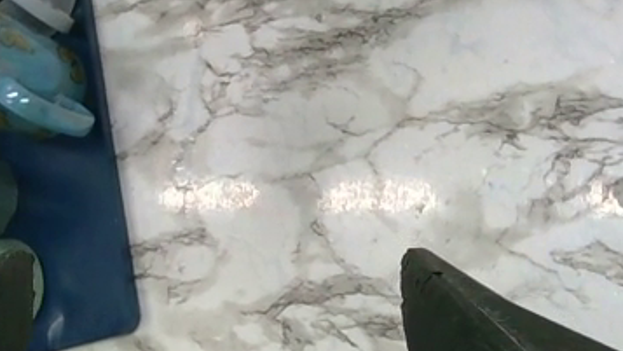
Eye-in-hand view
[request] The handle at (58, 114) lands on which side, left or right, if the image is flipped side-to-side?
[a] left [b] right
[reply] [b]
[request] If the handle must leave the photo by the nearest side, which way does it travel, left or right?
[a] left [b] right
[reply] [a]
